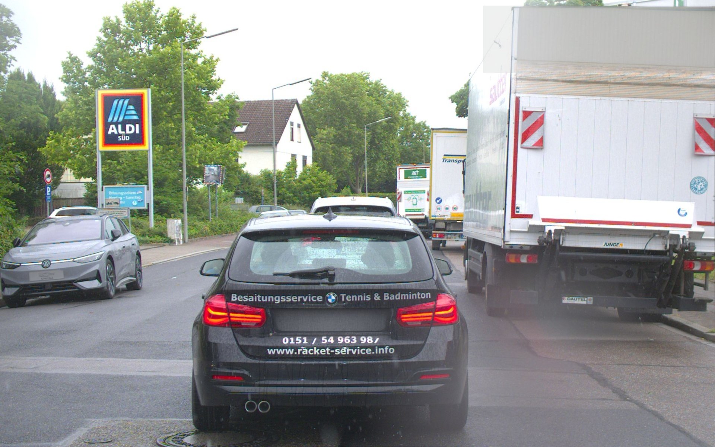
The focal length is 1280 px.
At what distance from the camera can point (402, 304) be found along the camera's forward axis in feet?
24.2

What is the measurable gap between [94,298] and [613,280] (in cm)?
982

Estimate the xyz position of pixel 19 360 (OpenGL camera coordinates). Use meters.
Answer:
(-3.38, -1.41, -12.82)

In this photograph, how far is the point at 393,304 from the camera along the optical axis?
24.3 ft

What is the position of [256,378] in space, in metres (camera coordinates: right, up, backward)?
(-0.57, -0.91, -7.35)

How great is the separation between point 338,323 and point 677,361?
6498mm

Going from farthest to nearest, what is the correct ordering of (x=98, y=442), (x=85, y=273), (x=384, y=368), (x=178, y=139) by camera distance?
(x=178, y=139)
(x=85, y=273)
(x=98, y=442)
(x=384, y=368)

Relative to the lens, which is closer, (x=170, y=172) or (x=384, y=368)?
(x=384, y=368)

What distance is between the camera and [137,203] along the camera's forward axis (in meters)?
51.8

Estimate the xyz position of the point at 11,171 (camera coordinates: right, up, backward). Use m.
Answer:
(-8.71, 1.18, -32.32)

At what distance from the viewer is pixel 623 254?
17.1 m

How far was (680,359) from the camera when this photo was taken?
12948mm

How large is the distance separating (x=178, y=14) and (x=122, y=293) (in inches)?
1675

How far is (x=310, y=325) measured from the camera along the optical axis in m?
7.47

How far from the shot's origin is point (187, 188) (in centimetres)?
6099

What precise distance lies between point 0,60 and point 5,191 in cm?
395

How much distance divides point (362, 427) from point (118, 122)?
44936 mm

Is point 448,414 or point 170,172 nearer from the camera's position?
point 448,414

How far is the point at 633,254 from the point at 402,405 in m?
9.59

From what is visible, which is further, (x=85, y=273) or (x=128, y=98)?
(x=128, y=98)

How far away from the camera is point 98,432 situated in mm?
8504

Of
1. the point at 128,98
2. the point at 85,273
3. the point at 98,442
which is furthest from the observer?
the point at 128,98

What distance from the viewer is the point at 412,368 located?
7348 mm
